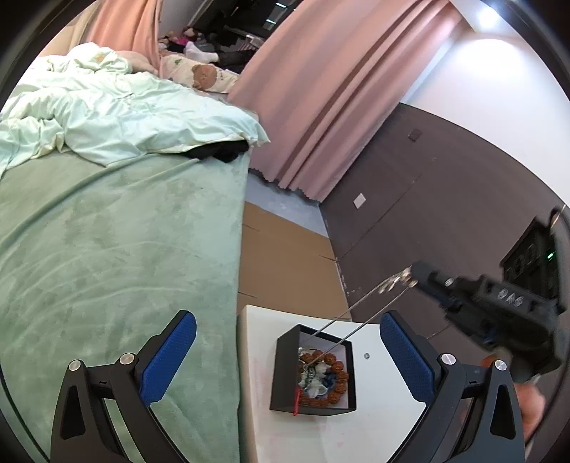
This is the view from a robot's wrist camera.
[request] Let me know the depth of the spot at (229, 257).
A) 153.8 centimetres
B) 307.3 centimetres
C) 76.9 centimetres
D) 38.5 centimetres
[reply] D
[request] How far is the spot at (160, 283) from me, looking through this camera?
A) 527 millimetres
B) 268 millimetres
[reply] B
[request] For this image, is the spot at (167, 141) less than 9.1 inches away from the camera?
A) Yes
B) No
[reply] B
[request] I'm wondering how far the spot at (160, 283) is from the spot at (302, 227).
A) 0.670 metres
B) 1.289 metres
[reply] B
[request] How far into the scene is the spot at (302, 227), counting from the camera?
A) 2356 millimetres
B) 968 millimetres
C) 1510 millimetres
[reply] C
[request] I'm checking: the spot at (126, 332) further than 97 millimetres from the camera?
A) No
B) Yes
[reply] B
